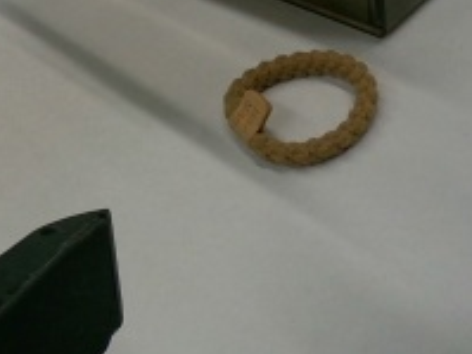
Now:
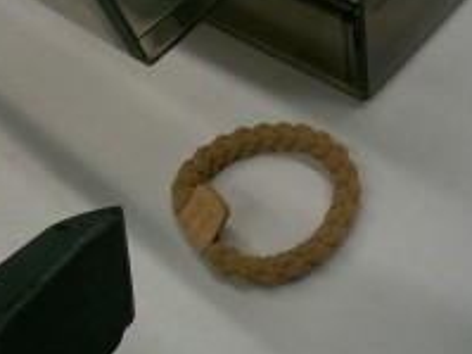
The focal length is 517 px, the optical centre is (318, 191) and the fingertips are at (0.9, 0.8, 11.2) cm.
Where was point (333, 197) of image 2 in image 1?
[355, 101]
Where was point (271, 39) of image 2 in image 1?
out of view
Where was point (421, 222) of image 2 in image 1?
[428, 120]
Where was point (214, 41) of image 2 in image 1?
[256, 0]
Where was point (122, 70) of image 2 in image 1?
[181, 24]
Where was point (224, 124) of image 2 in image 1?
[266, 55]
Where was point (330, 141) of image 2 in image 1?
[354, 60]
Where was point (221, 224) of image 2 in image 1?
[264, 119]
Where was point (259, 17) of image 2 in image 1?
out of view
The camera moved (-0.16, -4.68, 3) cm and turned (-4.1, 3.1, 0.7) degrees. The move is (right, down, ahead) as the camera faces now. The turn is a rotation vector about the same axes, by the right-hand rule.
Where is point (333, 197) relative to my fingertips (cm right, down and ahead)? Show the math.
Same point in image 1: (355, 101)
Lens distortion: small
With the camera's turn undone = (355, 101) rotated by (4.1, -3.1, -0.7) degrees = (326, 62)
Shift in y = 62 - 197 = -135 px
Pixels from centre = 62 - 191 = -129 px
Depth = (focal length × move down - pixels from centre × move ahead) / shift = (517 × (-4.68) - (-129) × 3) / (-135) = (-2419.56 - (-387)) / (-135) = -2032.56 / (-135) = 15.1 cm
Right of the camera = (x - centre x) × depth / focal length = (333 - 318) × 15.1 / 517 = 0.4 cm
Down from the camera = (y - centre y) × depth / focal length = (197 - 191) × 15.1 / 517 = 0.2 cm
Offset = (right, down, depth) - fingertips = (0.4, 0.2, 15.1) - (0.9, 0.8, 11.2) = (-0.5, -0.6, 3.9) cm
Between the fingers? no
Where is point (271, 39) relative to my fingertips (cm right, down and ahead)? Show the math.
Same point in image 1: out of view, so can't triangulate
Depth by eye ≈ 18.3 cm
Right of the camera = (x - centre x) × depth / focal length = (271 - 318) × 18.3 / 517 = -1.7 cm
Down from the camera = (y - centre y) × depth / focal length = (39 - 191) × 18.3 / 517 = -5.4 cm
Offset = (right, down, depth) - fingertips = (-1.7, -5.4, 18.3) - (0.9, 0.8, 11.2) = (-2.6, -6.2, 7.1) cm
Between the fingers? no
